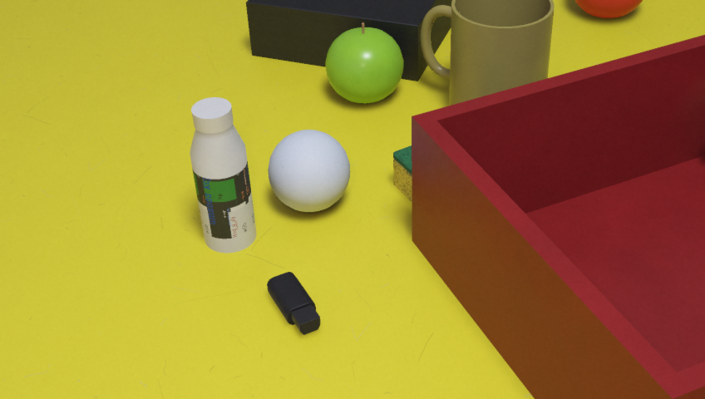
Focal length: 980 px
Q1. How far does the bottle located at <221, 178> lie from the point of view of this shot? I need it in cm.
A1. 75.1 centimeters.

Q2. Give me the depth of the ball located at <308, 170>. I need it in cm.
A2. 78.8 centimeters.

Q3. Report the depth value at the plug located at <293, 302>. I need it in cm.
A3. 72.3 centimeters.

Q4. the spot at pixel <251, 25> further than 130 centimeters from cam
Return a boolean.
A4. False

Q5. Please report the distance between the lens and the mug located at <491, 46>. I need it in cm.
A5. 85.8 centimeters.

